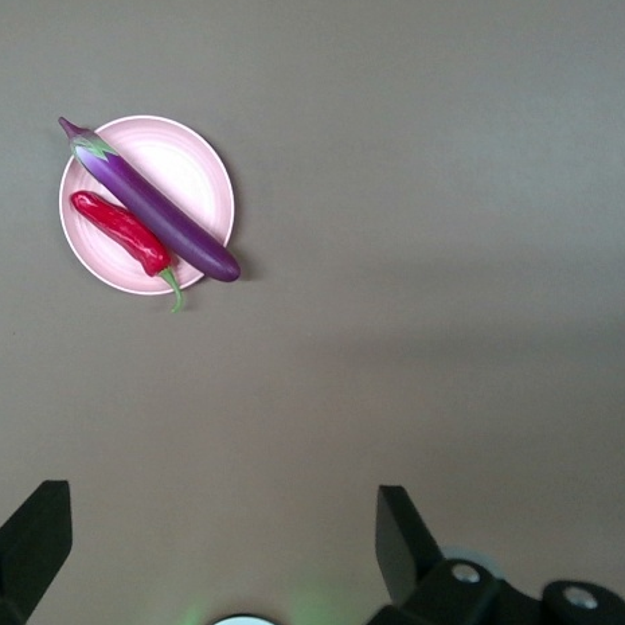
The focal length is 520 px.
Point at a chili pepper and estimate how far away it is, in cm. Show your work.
Pixel: (121, 231)
Endpoints: (82, 191), (178, 282)
Size in pixels = √((178 - 82)² + (282 - 191)²) = 132 px
True size ≈ 14.6 cm
Distance from the camera = focal length · true size / size in pixels = 520 · 14.6 / 132 = 57.5 cm
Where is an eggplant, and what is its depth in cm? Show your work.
Pixel: (152, 202)
Endpoints: (66, 132), (234, 280)
Size in pixels = √((234 - 66)² + (280 - 132)²) = 224 px
True size ≈ 23.7 cm
Distance from the camera = focal length · true size / size in pixels = 520 · 23.7 / 224 = 55.0 cm
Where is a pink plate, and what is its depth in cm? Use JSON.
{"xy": [192, 159], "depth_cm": 59.4}
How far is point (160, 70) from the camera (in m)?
0.58
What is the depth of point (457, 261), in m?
0.62
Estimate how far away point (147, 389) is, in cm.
66.0
